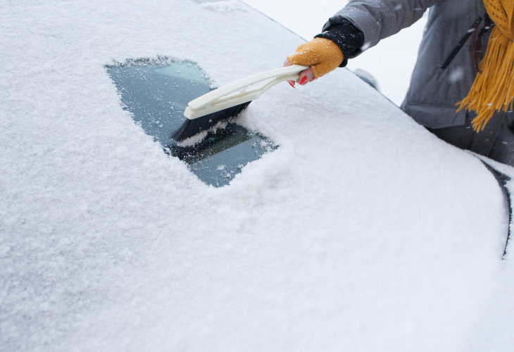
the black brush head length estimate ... 5.9 in.
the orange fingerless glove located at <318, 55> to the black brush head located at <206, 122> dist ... 11.8 in.
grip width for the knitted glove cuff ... 3.2 in.
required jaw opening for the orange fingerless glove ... 3.3 in.
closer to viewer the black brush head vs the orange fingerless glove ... The black brush head.
